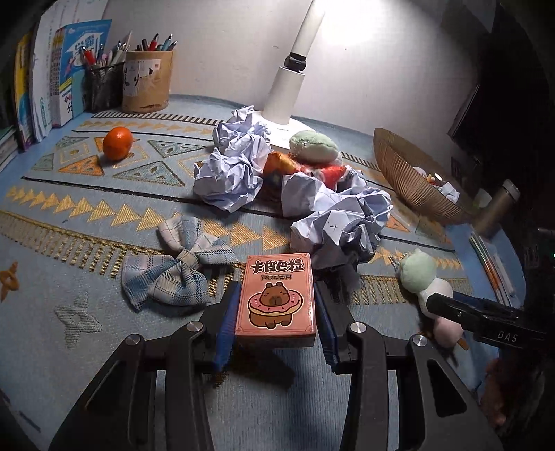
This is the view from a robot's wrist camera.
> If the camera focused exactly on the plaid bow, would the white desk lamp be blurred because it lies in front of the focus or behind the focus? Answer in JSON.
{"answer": "behind the focus"}
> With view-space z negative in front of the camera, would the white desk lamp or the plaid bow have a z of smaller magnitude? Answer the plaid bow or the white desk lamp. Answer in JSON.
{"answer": "the plaid bow"}
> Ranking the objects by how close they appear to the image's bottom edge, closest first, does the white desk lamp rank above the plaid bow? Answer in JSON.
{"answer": "no"}
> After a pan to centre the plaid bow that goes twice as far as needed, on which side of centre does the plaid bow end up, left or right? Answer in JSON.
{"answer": "right"}
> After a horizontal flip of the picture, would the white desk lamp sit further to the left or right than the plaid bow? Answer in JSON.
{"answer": "left"}
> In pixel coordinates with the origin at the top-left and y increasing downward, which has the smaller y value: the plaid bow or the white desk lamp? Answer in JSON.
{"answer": "the white desk lamp"}
